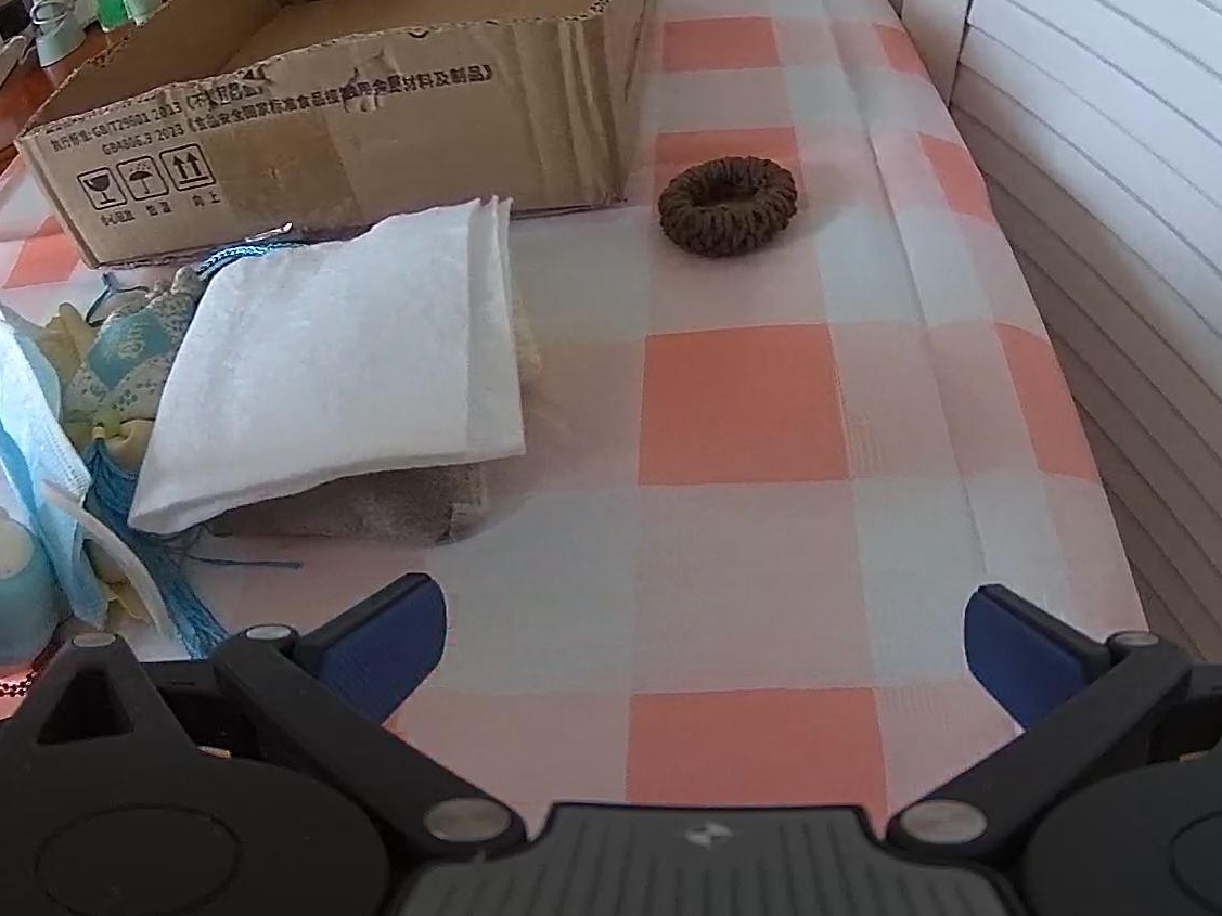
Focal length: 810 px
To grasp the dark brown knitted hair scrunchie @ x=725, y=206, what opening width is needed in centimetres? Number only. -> 4.6
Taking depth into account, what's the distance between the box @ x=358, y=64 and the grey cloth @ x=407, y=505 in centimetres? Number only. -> 14.2
